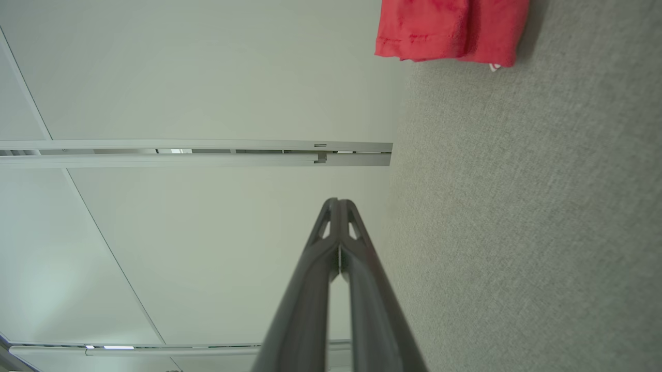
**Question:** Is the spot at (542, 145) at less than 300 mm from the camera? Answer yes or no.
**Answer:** Yes.

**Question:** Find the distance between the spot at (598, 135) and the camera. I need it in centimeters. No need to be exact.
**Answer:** 11 cm.

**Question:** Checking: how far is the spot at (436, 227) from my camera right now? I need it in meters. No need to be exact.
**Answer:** 0.27 m.

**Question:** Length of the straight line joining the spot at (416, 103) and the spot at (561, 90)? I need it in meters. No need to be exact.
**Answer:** 0.20 m.

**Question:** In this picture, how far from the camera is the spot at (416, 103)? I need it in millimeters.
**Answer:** 327 mm.

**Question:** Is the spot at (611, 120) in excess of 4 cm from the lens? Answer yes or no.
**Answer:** Yes.

